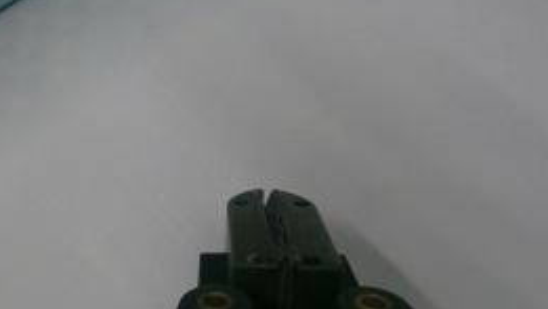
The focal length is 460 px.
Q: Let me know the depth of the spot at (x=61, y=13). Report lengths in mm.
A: 168 mm
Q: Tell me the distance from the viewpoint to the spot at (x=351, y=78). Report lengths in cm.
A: 15.3 cm
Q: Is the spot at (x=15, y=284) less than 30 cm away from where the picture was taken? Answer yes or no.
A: yes
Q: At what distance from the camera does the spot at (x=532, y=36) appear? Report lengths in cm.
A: 16.2 cm
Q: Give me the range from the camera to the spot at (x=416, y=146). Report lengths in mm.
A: 141 mm
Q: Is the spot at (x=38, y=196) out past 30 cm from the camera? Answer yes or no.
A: no
